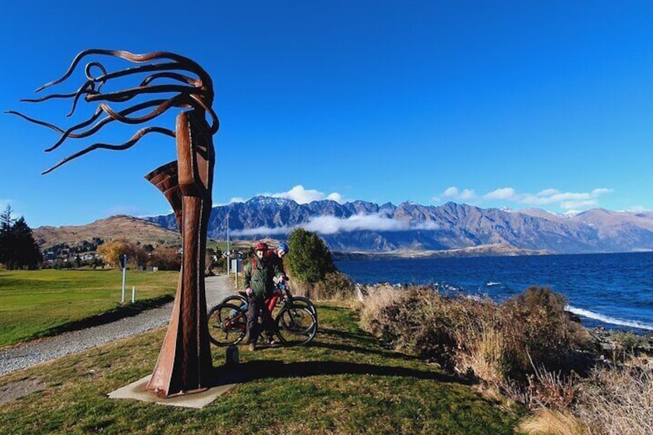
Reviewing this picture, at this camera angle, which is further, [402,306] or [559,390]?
[402,306]

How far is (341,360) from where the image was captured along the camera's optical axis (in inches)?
332

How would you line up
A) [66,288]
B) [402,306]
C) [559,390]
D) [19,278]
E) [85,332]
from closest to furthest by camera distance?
[559,390] → [402,306] → [85,332] → [66,288] → [19,278]

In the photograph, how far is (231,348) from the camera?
7.63m

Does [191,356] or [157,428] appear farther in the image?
[191,356]

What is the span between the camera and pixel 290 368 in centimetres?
761

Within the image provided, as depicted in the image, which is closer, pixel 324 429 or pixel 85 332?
pixel 324 429

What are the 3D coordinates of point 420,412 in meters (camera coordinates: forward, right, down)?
(5.89, 1.33, 2.75)

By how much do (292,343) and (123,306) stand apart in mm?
12813

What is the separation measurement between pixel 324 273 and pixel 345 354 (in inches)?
526

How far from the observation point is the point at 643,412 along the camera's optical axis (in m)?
4.64

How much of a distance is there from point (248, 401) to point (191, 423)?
907 millimetres

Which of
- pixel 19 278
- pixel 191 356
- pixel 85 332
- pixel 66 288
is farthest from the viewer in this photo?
pixel 19 278

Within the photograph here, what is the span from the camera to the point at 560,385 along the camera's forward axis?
25.2 feet

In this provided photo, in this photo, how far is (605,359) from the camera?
12471mm

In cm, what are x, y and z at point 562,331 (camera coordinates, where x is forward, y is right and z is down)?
(1044, 593, 287)

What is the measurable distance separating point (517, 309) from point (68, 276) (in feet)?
138

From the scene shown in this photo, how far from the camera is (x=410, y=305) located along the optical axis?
12.3m

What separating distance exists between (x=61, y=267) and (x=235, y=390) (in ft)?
243

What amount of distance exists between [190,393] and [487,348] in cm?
589

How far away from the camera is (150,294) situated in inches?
974

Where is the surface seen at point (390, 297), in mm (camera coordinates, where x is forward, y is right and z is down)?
(13493, 2082, 2592)

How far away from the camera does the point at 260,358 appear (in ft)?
27.0
